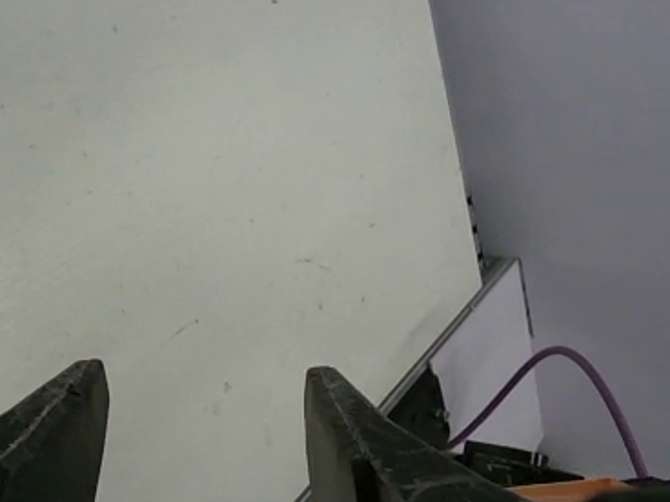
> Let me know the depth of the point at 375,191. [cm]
54.4 centimeters
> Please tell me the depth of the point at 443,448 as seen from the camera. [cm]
62.8 centimeters
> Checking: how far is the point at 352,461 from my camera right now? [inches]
3.6 inches
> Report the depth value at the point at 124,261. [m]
0.353 meters
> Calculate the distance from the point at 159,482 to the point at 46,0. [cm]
24.9 centimeters
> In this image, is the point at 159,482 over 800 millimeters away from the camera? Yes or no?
no
